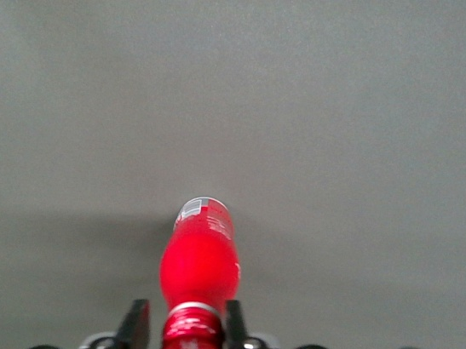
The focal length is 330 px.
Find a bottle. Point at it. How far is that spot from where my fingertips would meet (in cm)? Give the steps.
Where the fingertips would meet: at (180, 317), depth ≈ 15.5 cm
Bottle: at (198, 266), depth ≈ 16.5 cm
Forward = object depth - fingertip depth = 16.5 - 15.5 = 1.0 cm
Right of the fingertips ≈ 0.8 cm
Down from the fingertips ≈ -2.3 cm
Straight-line distance = √(forward² + right² + down²) = √(1.0² + 0.8² + (-2.3)²) = 2.6 cm
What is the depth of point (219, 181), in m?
0.306
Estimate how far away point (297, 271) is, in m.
0.328
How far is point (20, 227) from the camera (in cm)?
31.3
